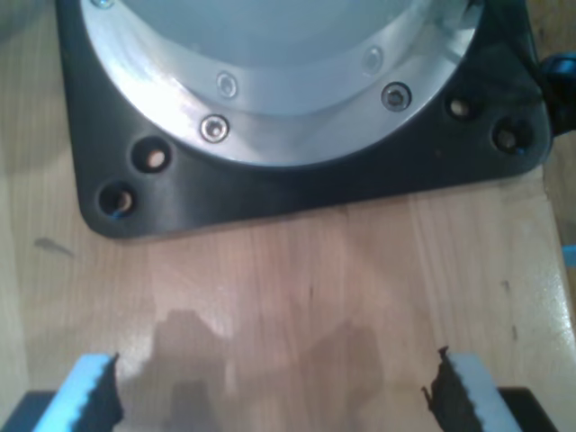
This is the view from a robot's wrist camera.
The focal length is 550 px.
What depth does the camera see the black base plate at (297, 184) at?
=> 0.158 metres
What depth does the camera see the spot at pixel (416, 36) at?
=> 0.103 metres
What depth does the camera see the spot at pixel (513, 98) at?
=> 0.167 metres
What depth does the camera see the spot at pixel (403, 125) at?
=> 0.156 metres
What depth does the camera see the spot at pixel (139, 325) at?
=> 0.173 metres
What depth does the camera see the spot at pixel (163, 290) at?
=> 0.174 metres
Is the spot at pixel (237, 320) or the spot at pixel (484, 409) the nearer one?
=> the spot at pixel (484, 409)
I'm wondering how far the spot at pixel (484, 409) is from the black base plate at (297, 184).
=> 0.078 metres
